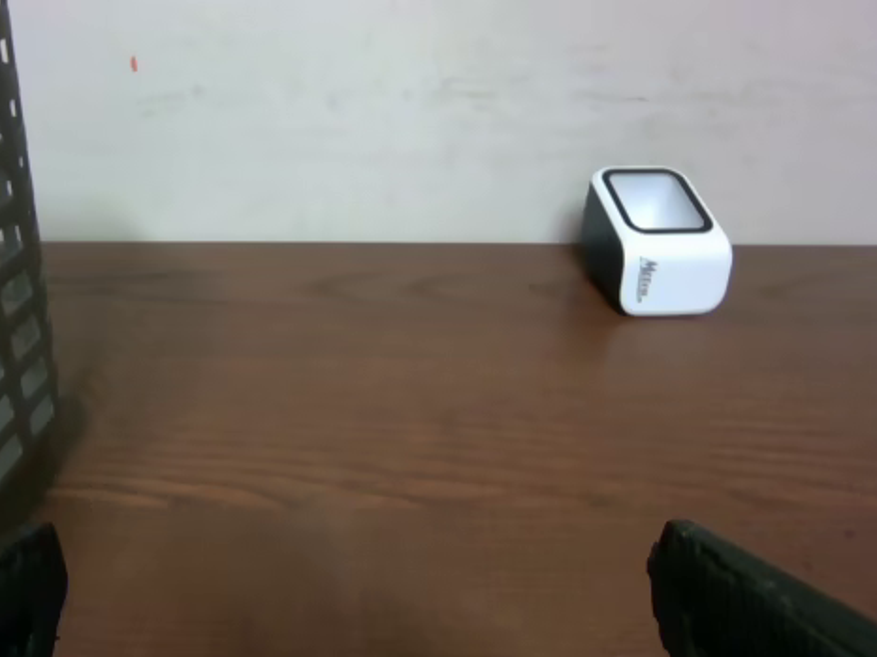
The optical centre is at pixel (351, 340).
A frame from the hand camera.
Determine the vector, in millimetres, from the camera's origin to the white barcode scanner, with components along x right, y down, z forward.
(231, -75, 464)
